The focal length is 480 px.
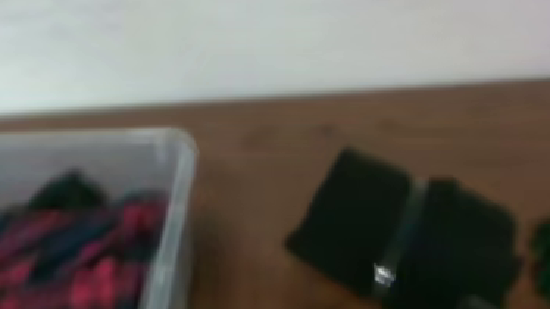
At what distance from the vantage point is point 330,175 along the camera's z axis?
45.3 centimetres

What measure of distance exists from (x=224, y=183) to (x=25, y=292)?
25.5 centimetres

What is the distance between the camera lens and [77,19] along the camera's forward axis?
0.55 meters

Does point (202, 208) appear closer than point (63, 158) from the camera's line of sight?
No

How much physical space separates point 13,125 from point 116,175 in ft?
1.05

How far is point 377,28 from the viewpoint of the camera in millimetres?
598

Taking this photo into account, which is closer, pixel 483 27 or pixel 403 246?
pixel 403 246

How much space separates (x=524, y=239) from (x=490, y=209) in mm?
71

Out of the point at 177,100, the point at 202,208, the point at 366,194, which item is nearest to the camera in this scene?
the point at 366,194

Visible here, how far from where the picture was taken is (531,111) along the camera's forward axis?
60.5 centimetres

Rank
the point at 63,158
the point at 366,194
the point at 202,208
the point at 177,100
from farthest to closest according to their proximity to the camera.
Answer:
1. the point at 177,100
2. the point at 202,208
3. the point at 366,194
4. the point at 63,158

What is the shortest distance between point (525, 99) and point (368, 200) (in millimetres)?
312

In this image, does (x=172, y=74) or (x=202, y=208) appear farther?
(x=172, y=74)

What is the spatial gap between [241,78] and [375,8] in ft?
0.60

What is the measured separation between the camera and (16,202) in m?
0.41

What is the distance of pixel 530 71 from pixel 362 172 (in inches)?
13.46

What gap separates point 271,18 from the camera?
577 mm

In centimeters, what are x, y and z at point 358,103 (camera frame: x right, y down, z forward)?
(10.3, -6.5, 62.8)

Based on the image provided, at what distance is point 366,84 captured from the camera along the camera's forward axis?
650 millimetres

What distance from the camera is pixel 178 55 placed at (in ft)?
1.96

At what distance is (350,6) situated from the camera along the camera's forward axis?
22.68 inches

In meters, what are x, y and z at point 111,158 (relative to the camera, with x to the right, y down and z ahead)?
(-0.138, 0.003, 0.387)

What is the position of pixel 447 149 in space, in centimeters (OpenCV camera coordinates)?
(18.9, -0.6, 55.8)
